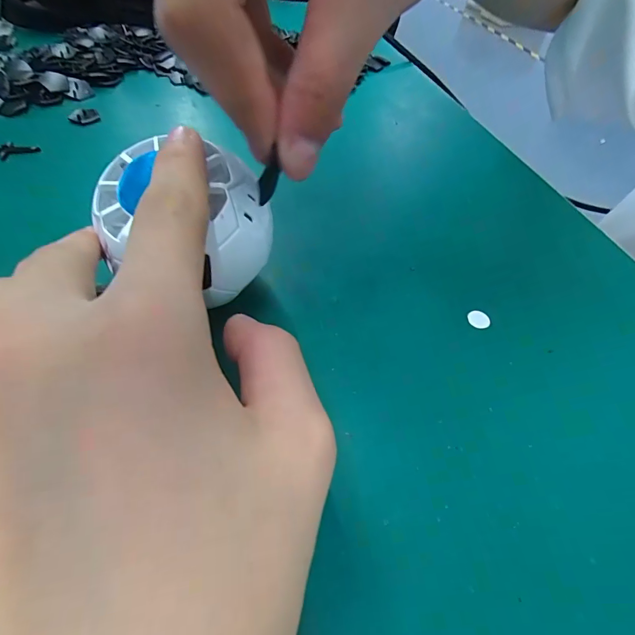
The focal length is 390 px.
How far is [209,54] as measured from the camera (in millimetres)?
96

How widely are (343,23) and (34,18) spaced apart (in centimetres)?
41.3

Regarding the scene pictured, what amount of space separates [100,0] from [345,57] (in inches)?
16.22

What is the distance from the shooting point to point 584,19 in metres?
0.23

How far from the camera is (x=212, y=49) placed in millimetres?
95

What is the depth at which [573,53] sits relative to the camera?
25.0cm

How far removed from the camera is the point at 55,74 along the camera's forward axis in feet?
0.91

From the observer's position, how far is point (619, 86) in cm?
25.0

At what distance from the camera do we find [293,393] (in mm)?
97

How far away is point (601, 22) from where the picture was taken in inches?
8.95

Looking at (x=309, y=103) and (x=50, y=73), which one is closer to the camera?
(x=309, y=103)

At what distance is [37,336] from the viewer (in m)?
0.07

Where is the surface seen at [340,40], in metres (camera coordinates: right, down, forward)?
(0.006, -0.074, 0.103)

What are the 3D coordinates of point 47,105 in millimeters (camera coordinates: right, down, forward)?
(-190, -149, 271)

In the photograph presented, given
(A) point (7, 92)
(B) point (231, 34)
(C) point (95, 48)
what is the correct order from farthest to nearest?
(C) point (95, 48), (A) point (7, 92), (B) point (231, 34)

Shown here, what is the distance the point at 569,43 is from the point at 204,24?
0.27 meters

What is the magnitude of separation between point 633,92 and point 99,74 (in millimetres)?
373

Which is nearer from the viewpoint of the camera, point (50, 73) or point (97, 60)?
point (50, 73)

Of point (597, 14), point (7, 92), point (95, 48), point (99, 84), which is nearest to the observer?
point (597, 14)

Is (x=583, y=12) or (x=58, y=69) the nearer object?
(x=583, y=12)

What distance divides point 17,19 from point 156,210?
42.4 centimetres

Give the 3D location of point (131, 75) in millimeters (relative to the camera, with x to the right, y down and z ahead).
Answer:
(-150, -194, 309)

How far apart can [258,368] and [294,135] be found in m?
0.07
